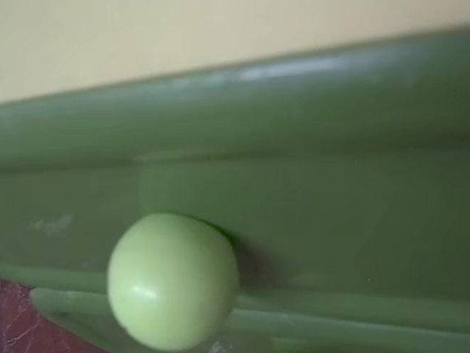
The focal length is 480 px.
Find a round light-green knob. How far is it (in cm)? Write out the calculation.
Pixel: (171, 271)
Opposite edges: (148, 347), (193, 219)
Apparent span = √((193 - 148)² + (347 - 219)²) = 136 px
Physical span ≈ 2.2 cm
Depth = focal length · physical span / apparent span = 480 · 2.2 / 136 = 7.8 cm
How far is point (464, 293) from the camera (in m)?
0.08
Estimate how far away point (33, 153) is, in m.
0.08
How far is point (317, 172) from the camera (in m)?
0.06
